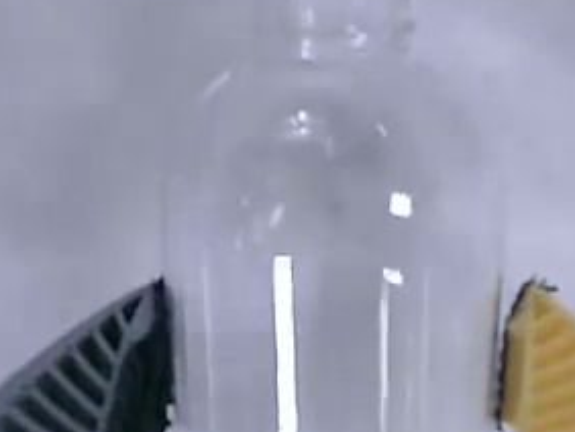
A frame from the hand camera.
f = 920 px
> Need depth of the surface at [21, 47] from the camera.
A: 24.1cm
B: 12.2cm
B
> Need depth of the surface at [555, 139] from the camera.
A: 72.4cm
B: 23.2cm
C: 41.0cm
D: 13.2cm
D
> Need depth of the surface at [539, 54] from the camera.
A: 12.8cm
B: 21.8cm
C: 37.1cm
A
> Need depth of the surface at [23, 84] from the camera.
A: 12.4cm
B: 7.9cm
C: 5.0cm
A
